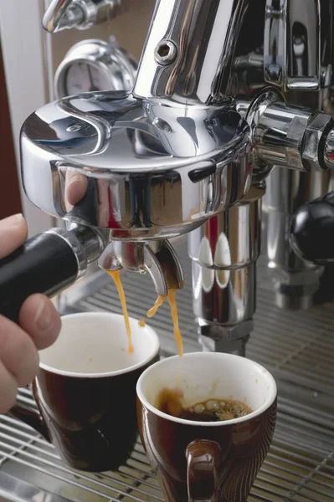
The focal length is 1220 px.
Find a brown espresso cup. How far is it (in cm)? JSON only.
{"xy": [91, 389], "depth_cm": 60.2}
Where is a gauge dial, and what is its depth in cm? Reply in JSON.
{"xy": [95, 69], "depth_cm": 66.5}
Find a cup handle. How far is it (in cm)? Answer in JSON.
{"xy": [30, 418], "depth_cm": 61.8}
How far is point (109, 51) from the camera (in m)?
0.66
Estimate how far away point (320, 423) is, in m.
0.62
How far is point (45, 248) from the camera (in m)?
0.50
